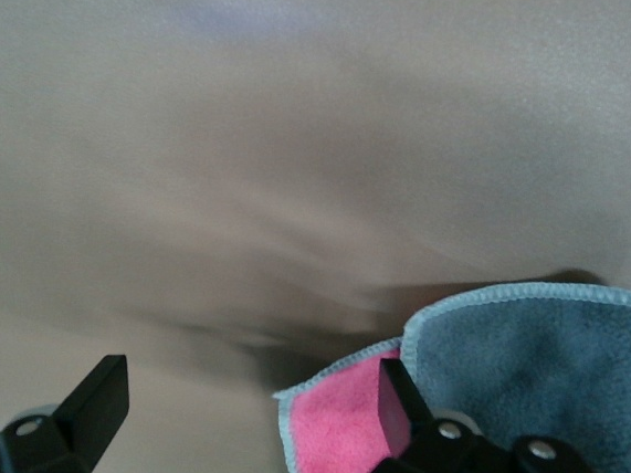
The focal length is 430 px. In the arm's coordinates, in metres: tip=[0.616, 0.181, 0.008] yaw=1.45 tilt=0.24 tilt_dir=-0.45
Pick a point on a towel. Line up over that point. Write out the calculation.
Towel: pixel (534, 358)
Where the gripper would land: (262, 340)
Error right in the image ≈ 0.102 m
Error up in the image ≈ 0.006 m, after correcting for the viewing angle (in raw pixels, the point is below the landing spot)
Image right, in the arm's axes = (cos(yaw), sin(yaw)) = (cos(1.45), sin(1.45)) = (0.121, 0.993)
Image up, in the arm's axes = (-sin(yaw), cos(yaw)) = (-0.993, 0.121)
Move = error right × image right + error up × image up = 0.102 × (0.121, 0.993) + 0.006 × (-0.993, 0.121) = (0.006, 0.102) m
New position = tip + move = (0.616, 0.181) + (0.006, 0.102) = (0.622, 0.283) m
Distance to move = √(0.006² + 0.102²) = 0.102 m
Lined up before moving (within 0.02 m)? 0.102 ≥ 0.02, so no
